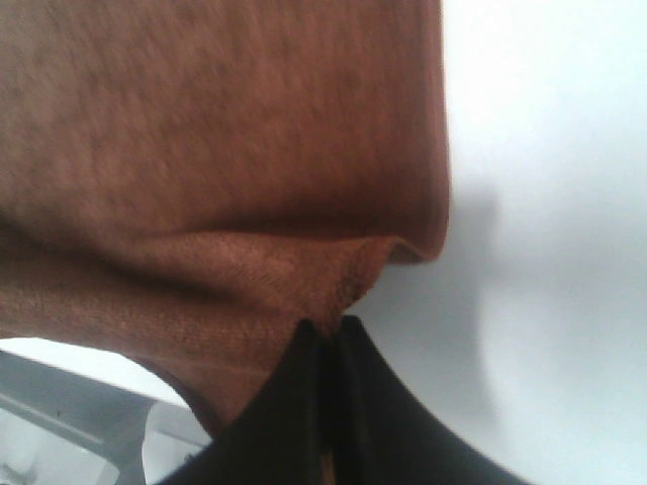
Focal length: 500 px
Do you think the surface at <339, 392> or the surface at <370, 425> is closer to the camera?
The surface at <370, 425>

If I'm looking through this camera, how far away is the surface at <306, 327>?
Approx. 0.110 meters

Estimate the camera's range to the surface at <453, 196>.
Approx. 0.153 meters

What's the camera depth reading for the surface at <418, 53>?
Approx. 0.146 meters

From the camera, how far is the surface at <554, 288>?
Approx. 0.144 meters

